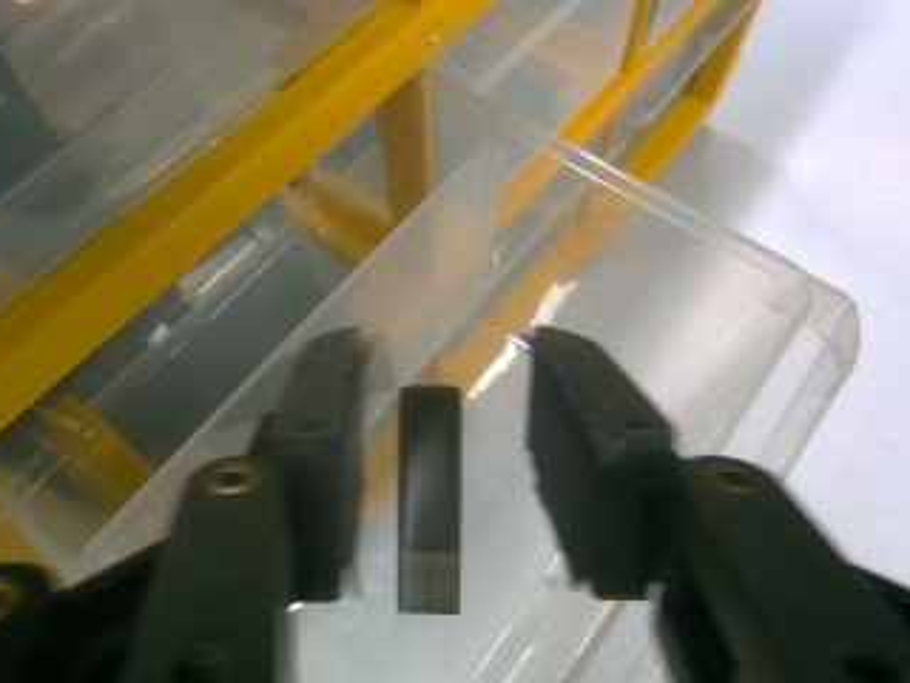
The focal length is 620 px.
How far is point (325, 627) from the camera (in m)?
0.268
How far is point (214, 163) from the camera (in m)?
0.109
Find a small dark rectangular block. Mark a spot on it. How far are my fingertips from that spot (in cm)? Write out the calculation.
Where the fingertips would meet: pixel (439, 382), depth ≈ 11.4 cm
Small dark rectangular block: pixel (430, 493), depth ≈ 16.2 cm
Ahead = object depth − fingertip depth = 16.2 − 11.4 = 4.8 cm
Right of the fingertips ≈ 0.2 cm
Down from the fingertips ≈ 3.2 cm
Straight-line distance = √(ahead² + right² + down²) = √(4.8² + 0.2² + 3.2²) = 5.8 cm
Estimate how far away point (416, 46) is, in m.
0.126
